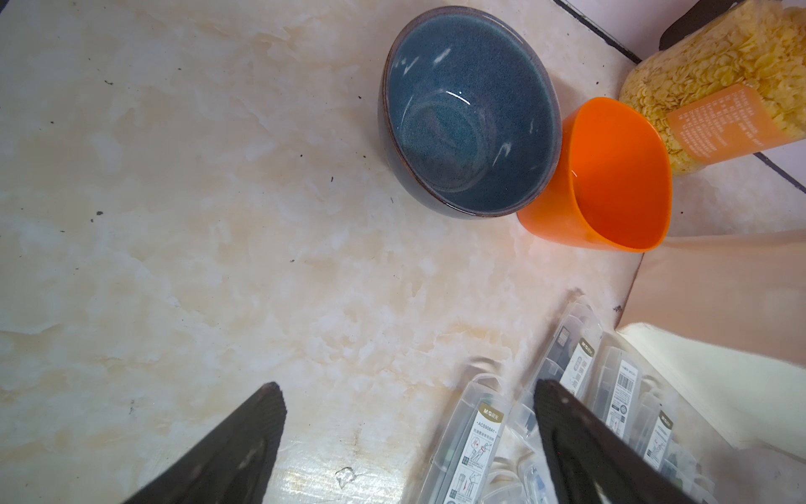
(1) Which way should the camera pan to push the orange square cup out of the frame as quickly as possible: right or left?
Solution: Left
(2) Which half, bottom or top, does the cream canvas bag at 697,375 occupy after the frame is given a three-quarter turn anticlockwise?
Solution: Bottom
